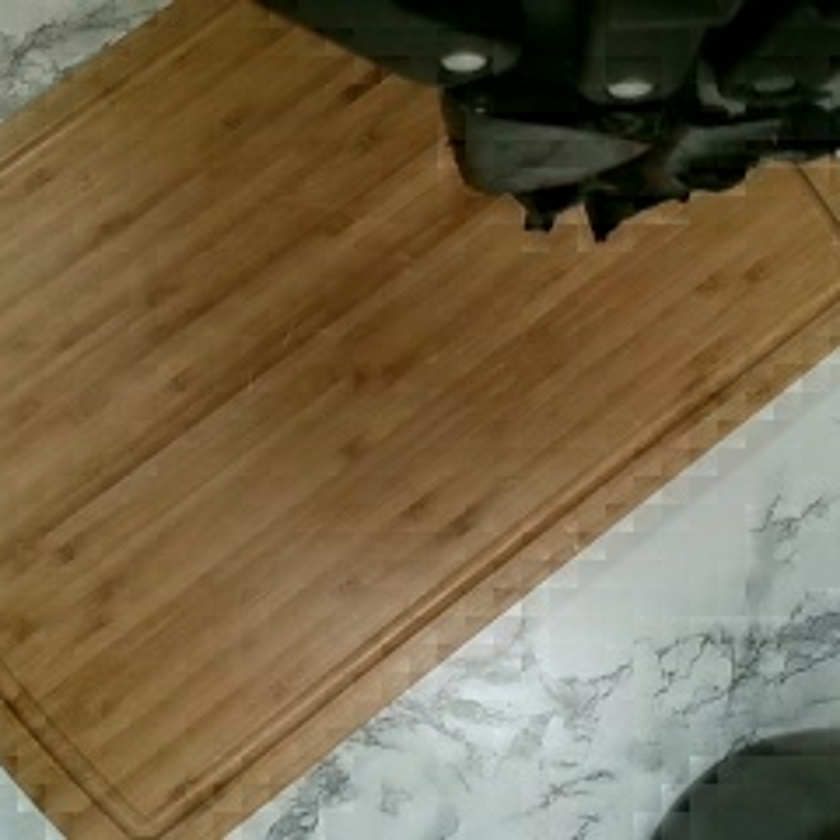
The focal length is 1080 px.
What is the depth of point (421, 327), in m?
0.444
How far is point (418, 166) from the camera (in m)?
0.458
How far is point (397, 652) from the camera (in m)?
0.426
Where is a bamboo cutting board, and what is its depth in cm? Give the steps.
Position in the image: (288, 439)
Endpoints: (101, 55), (520, 594)
Size in pixels = √((520 - 101)² + (594 - 55)²) = 683 px
True size ≈ 29.4 cm
Depth = focal length × true size / size in pixels = 1080 × 29.4 / 683 = 46.5 cm
